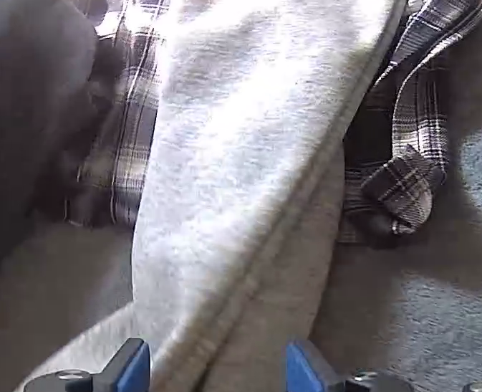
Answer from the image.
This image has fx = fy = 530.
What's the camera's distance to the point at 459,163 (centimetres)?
22.5 cm
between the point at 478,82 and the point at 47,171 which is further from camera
the point at 47,171
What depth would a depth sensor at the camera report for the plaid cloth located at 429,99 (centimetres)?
23.2 cm
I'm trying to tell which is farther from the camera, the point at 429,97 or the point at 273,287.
the point at 429,97
